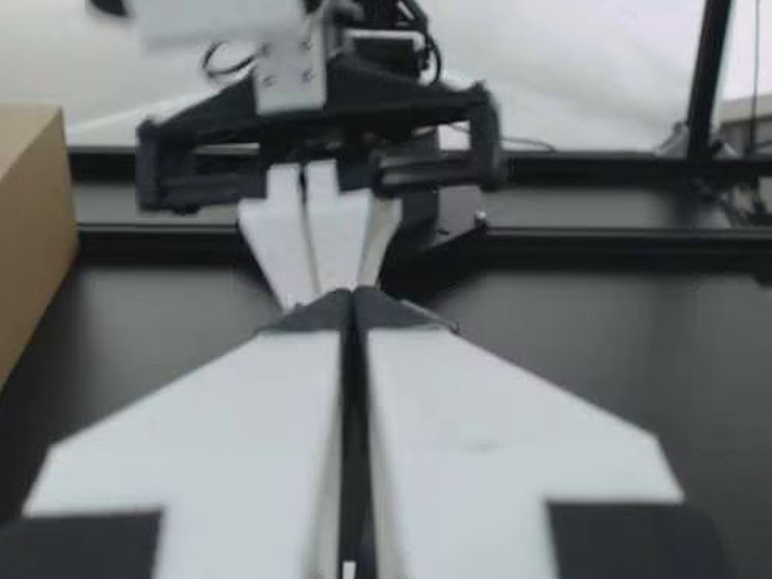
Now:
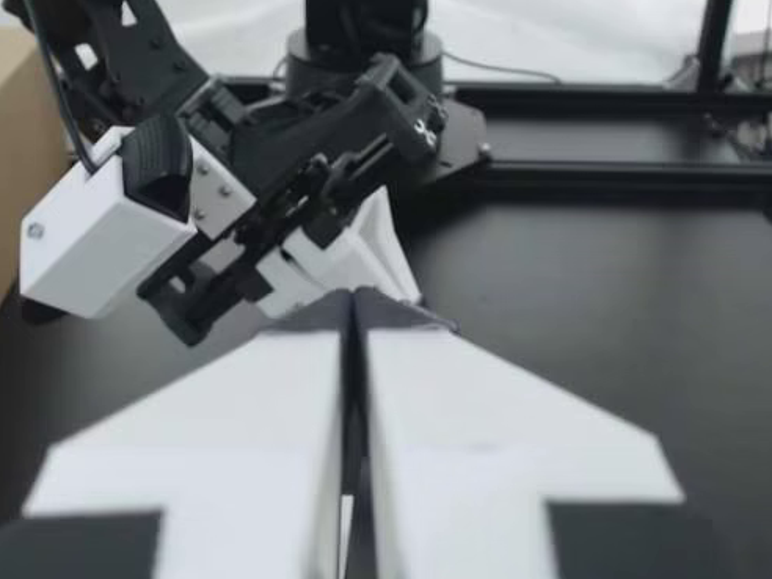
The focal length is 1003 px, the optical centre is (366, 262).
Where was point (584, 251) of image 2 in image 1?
[580, 316]
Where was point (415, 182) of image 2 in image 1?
[411, 249]
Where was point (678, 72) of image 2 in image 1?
[669, 140]
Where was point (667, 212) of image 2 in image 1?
[661, 276]
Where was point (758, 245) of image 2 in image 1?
[751, 308]
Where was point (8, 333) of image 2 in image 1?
[17, 403]
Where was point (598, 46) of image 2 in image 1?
[591, 114]
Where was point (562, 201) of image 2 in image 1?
[558, 267]
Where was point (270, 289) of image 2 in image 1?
hidden
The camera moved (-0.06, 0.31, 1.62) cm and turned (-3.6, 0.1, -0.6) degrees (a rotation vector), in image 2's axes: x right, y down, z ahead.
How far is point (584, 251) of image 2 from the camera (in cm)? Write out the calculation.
In image 1: (580, 316)
Lens distortion: small
With the camera's turn undone = (580, 316) rotated by (3.6, -0.1, 0.6) degrees = (578, 255)
Parallax in x = 578 - 584 = -6 px, too small to triangulate
Depth ≈ 68.7 cm
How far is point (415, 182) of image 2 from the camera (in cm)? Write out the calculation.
In image 1: (411, 249)
Lens distortion: small
With the camera's turn undone = (411, 249) rotated by (3.6, -0.1, 0.6) degrees = (410, 186)
Parallax in x = 410 - 415 = -5 px, too small to triangulate
Depth ≈ 72.5 cm
